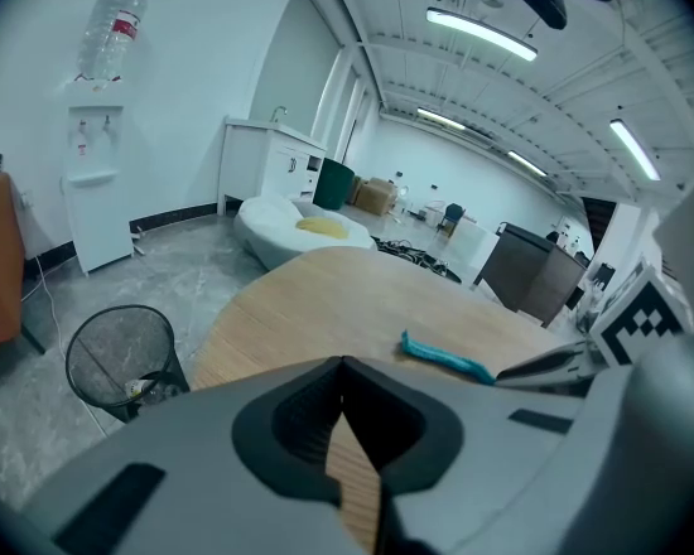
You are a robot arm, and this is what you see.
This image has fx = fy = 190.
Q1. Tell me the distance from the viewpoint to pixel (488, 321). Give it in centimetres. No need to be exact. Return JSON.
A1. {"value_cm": 32}

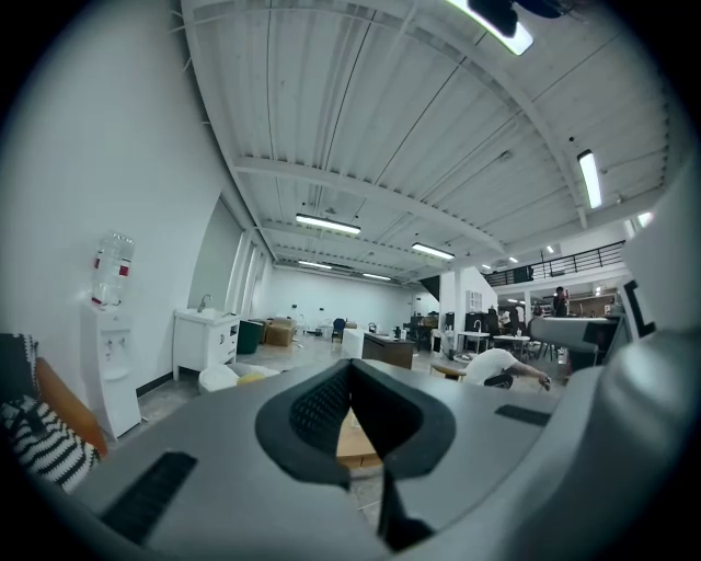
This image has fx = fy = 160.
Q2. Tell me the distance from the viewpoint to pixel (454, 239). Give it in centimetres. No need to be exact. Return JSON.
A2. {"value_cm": 326}

